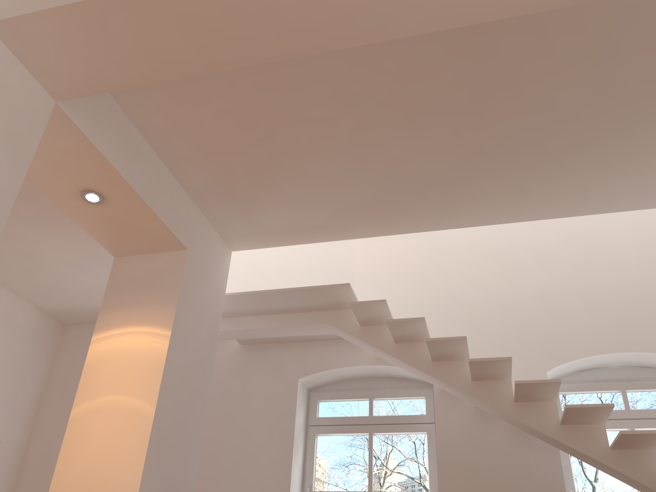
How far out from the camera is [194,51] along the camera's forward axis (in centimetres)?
268

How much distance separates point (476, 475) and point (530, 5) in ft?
12.3

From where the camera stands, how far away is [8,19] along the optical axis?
2579mm

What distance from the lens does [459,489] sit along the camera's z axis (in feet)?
15.4

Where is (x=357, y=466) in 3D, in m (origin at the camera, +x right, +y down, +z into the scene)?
(0.36, 2.72, 7.03)

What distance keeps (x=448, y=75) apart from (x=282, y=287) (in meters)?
3.46

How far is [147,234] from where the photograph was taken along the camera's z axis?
13.4ft

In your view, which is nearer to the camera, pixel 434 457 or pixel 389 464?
pixel 434 457

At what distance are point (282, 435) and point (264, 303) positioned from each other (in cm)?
129

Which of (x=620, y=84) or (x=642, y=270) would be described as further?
(x=642, y=270)

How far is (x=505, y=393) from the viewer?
4.34m

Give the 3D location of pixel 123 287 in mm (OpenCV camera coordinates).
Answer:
(-1524, 312, 4231)

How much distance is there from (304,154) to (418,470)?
4.61 meters

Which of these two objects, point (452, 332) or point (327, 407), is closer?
point (452, 332)

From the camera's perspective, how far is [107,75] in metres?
2.83

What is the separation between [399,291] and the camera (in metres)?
5.78

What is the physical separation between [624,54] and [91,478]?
3.95m

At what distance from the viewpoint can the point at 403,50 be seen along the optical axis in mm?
3114

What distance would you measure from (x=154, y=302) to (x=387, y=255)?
273 centimetres

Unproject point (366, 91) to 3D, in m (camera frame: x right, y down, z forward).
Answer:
(0.23, -0.92, 3.38)

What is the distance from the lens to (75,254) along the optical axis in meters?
5.22

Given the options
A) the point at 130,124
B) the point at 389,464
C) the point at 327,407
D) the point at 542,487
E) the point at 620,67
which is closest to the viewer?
the point at 620,67

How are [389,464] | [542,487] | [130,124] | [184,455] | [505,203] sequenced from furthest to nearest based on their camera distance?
[389,464] > [542,487] > [505,203] > [184,455] > [130,124]
